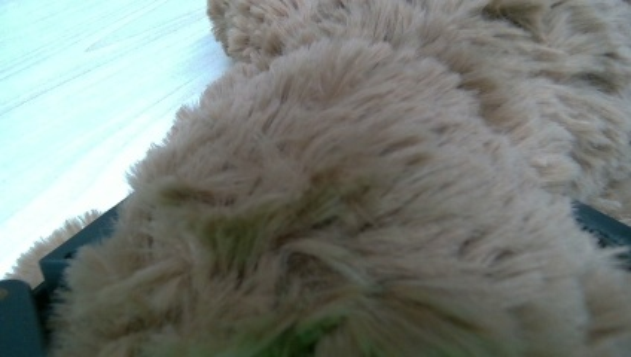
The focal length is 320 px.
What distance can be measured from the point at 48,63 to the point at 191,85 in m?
0.080

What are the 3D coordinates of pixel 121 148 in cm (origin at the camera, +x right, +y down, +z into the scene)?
(-9.5, -1.5, 15.7)

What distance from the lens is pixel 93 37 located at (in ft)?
0.610

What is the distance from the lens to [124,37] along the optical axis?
18.7cm

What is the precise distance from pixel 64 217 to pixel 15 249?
2.1 centimetres

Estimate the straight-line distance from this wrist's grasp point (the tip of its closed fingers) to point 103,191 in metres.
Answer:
0.114

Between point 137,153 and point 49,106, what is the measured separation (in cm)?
5.6

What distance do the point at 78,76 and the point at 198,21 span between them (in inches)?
2.92

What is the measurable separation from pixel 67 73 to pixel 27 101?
2.4 cm

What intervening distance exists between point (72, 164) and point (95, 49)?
0.242 feet

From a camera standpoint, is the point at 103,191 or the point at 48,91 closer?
the point at 103,191

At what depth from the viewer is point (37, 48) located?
180 millimetres

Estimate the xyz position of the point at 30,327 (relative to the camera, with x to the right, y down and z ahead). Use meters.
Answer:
(-0.047, 0.025, 0.053)

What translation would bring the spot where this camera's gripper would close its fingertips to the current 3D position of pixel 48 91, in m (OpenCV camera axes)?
(-0.151, -0.052, 0.056)

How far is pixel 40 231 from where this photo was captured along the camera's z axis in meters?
0.139

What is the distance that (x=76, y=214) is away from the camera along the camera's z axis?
0.142m

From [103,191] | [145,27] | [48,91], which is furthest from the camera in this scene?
[145,27]

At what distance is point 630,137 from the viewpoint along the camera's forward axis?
9.1 centimetres

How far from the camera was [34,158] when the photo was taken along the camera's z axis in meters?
0.152

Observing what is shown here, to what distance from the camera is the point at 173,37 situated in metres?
0.190

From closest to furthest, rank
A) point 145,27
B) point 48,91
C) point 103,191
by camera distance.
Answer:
point 103,191 → point 48,91 → point 145,27

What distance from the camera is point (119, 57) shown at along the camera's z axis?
0.181 meters

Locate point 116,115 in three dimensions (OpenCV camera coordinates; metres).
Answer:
(-0.102, -0.032, 0.165)

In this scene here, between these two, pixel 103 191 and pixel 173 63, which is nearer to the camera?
pixel 103 191
